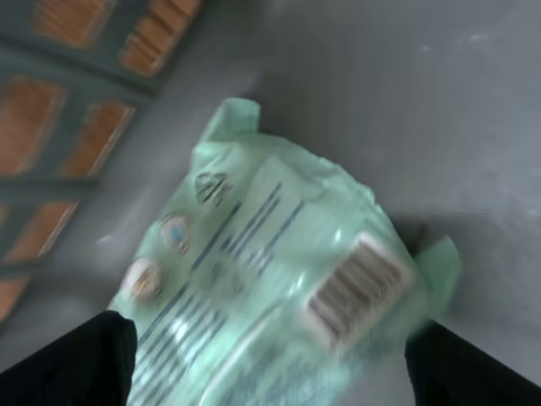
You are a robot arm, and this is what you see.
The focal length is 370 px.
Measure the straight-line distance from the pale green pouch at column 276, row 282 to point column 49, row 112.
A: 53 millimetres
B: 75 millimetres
B
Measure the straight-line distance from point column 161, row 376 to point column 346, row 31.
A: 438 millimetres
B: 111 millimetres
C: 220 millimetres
B
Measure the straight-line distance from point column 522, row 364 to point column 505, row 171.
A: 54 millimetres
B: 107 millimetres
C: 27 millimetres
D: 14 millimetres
A
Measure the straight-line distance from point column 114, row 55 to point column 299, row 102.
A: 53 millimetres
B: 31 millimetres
A
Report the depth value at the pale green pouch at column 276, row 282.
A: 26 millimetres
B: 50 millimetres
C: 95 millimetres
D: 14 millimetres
C
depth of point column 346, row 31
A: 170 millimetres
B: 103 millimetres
B
